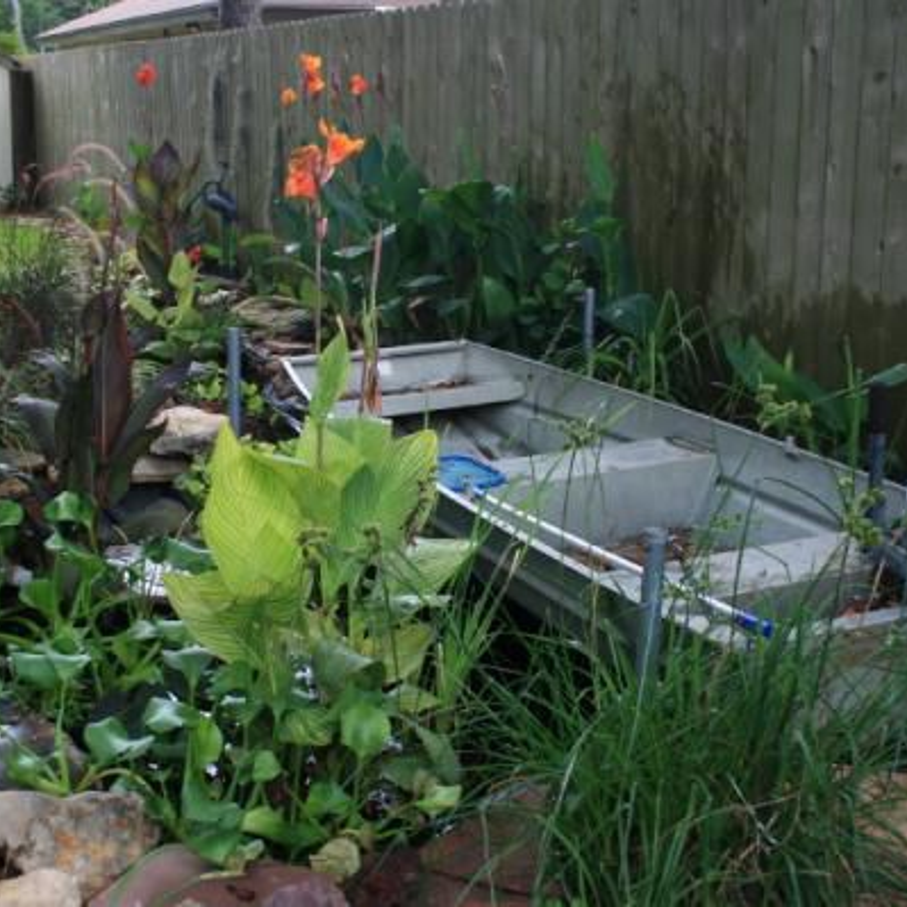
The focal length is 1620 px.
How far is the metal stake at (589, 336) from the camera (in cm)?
613.7
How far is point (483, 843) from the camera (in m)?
3.09
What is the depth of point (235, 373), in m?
5.51
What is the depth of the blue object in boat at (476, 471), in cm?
479.7
